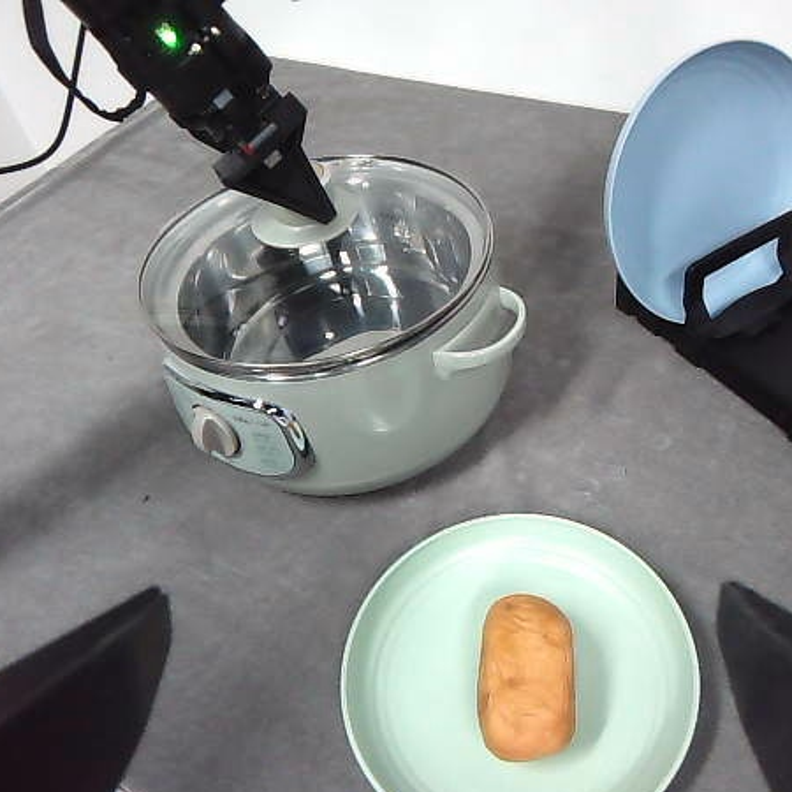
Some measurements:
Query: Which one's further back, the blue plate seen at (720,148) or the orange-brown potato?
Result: blue plate
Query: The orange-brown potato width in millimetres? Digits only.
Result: 49
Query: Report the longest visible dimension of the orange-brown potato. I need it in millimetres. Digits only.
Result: 86
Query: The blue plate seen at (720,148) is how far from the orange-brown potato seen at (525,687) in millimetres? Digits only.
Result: 420
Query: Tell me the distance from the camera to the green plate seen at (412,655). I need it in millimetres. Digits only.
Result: 478
